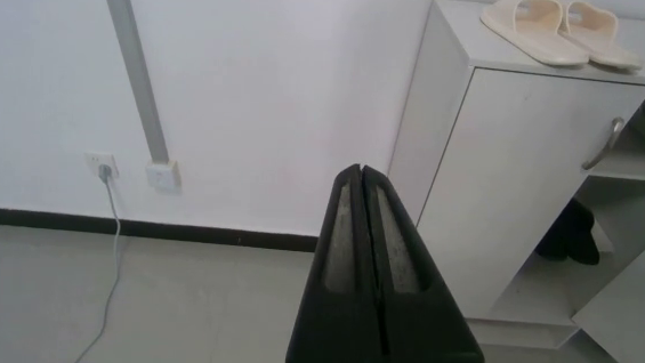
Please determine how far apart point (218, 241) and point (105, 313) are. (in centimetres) 36.1 cm
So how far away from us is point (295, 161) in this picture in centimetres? 100.3 cm
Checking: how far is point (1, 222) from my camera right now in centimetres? 117.9 cm
